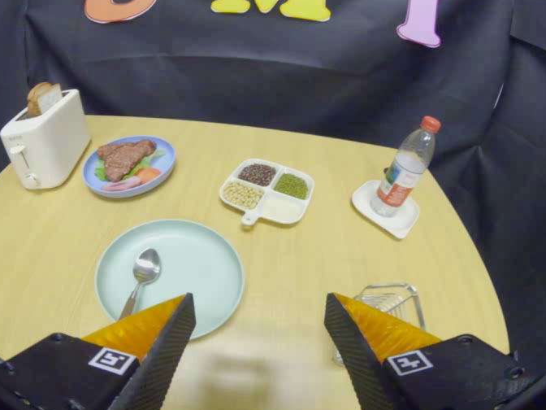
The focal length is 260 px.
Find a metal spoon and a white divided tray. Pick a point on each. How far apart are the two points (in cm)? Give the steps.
Metal spoon: pixel (140, 277), depth ≈ 31.1 cm
White divided tray: pixel (276, 209), depth ≈ 46.3 cm
Gap across the image ≈ 21.4 cm
Depth gap = 46.3 - 31.1 = 15.2 cm
Total distance = √(gap across the image² + depth gap²) = √(21.4² + 15.2²) = 26.2 cm
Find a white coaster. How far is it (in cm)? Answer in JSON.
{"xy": [385, 214], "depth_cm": 48.2}
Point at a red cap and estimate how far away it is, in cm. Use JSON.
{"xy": [431, 124], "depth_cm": 36.6}
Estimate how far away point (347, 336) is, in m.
0.100
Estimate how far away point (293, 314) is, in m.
0.317
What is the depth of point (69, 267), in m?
0.305
